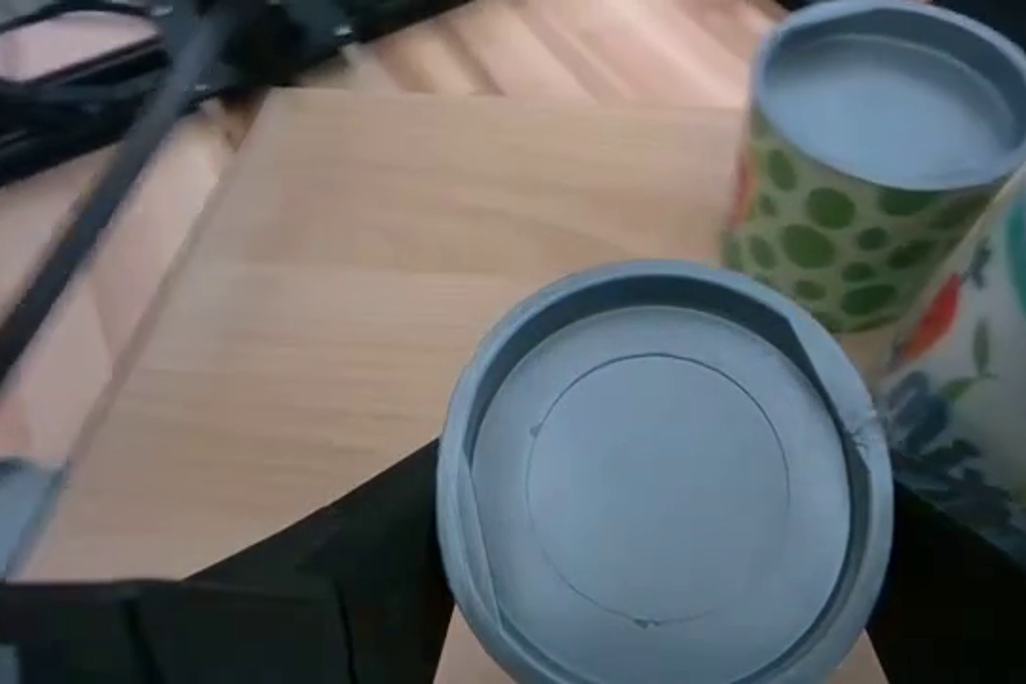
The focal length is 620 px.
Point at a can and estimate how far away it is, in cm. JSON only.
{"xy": [664, 462], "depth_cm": 9.4}
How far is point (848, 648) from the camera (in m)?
0.079
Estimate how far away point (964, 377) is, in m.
0.098
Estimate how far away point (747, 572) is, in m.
0.087
